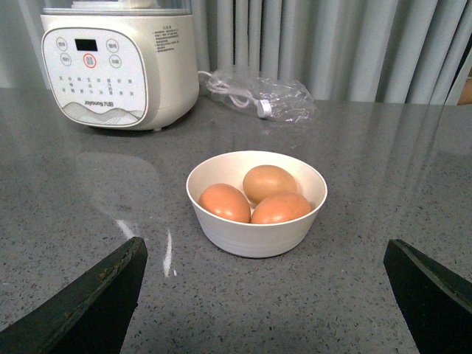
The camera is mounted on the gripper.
Q1. Along the approach axis only, how far from the fingertips to the bowl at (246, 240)?
A1. 8.9 cm.

Q2. Is the robot's tool lined up with the bowl, allowing 4 cm of error? Answer yes or no.
A2. No.

